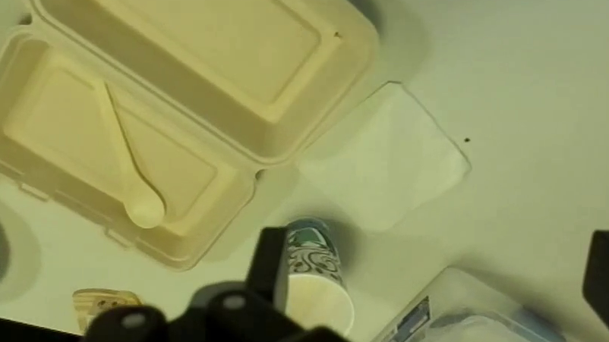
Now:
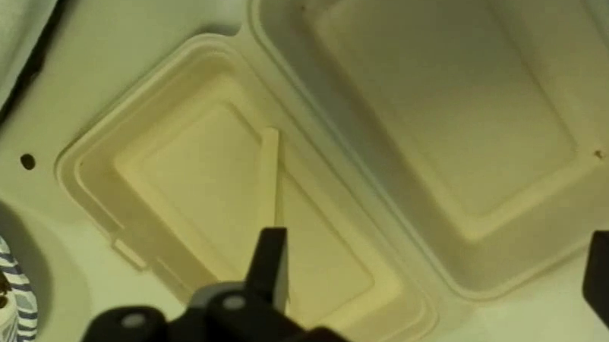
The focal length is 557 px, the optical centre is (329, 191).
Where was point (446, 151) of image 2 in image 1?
[228, 61]
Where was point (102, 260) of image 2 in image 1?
[27, 202]
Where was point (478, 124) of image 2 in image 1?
[242, 36]
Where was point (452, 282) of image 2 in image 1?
[253, 155]
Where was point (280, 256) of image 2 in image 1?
on the gripper
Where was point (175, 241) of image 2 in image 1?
[69, 175]
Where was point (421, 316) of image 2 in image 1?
[251, 185]
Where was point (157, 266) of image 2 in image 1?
[57, 195]
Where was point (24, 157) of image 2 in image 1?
out of view
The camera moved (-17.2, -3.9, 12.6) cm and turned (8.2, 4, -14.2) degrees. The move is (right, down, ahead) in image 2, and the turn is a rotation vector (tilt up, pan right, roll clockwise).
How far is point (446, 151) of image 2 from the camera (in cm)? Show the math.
Same point in image 1: (228, 61)
Lens distortion: small
Without the rotation = (228, 61) rotated by (-8.2, -4, 14.2) degrees = (216, 116)
Shift in x = 216 − 446 = -230 px
Pixels from centre = 216 − 329 = -113 px
Depth = (focal length × move right − pixels from centre × move ahead) ÷ shift = (557 × (-17.2) − (-113) × 12.6) ÷ (-230) = (-9580.4 − (-1423.8)) ÷ (-230) = -8156.6 ÷ (-230) = 35.5 cm
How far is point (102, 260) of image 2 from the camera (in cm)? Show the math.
Same point in image 1: (27, 202)
Lens distortion: small
Without the rotation = (27, 202) rotated by (-8.2, -4, 14.2) degrees = (-29, 200)
Shift in x = -29 − 102 = -131 px
Pixels from centre = -29 − 329 = -358 px
Depth = (focal length × move right − pixels from centre × move ahead) ÷ shift = (557 × (-17.2) − (-358) × 12.6) ÷ (-131) = (-9580.4 − (-4510.8)) ÷ (-131) = -5069.6 ÷ (-131) = 38.7 cm
